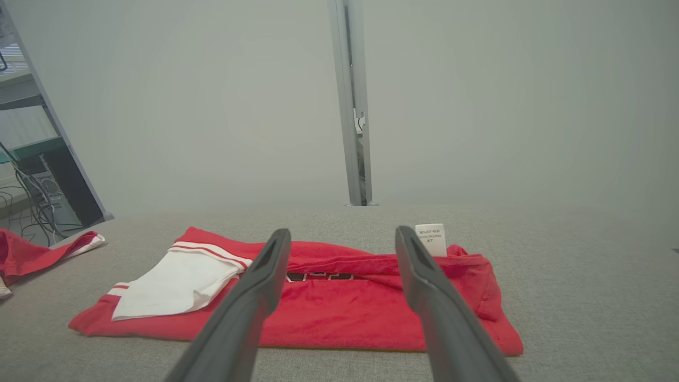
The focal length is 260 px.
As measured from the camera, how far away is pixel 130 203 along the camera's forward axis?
0.941 m

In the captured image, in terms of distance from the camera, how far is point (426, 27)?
581mm

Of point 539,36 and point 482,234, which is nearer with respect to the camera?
point 482,234

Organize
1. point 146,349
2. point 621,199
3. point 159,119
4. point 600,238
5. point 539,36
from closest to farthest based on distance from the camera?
point 146,349 → point 600,238 → point 539,36 → point 621,199 → point 159,119

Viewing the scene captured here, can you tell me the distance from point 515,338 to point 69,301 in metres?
0.489

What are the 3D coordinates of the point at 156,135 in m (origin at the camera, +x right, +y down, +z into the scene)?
(-0.568, -0.236, 0.800)

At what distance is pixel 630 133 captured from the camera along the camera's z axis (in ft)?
1.894

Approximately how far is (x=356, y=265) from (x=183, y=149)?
772 millimetres

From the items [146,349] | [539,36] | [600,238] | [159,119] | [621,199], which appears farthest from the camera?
[159,119]

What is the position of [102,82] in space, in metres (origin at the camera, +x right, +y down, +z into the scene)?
(-0.711, -0.386, 0.751)

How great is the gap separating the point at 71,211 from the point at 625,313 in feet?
6.574

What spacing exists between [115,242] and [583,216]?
0.763m

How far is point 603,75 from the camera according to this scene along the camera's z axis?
0.544m

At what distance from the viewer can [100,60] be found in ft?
2.368

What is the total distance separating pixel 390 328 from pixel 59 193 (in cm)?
182.2

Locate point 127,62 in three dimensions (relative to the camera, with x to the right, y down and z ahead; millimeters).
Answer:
(-602, -422, 715)

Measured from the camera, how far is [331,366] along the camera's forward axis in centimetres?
20.8

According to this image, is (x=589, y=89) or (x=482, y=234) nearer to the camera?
(x=482, y=234)

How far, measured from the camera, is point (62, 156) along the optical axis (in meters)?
1.343

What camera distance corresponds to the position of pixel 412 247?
0.092 meters

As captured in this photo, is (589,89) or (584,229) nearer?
(584,229)

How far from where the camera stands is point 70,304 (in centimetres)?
30.6

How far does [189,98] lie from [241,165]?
9.04 inches
